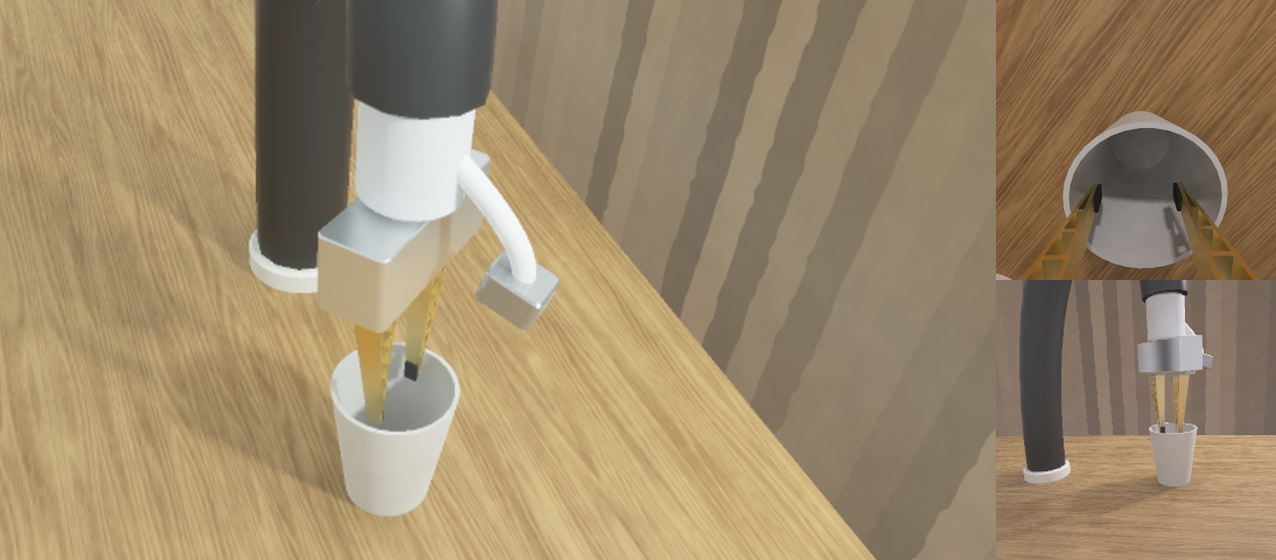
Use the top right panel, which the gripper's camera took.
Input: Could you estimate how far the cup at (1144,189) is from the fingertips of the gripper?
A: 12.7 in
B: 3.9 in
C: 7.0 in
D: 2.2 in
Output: D
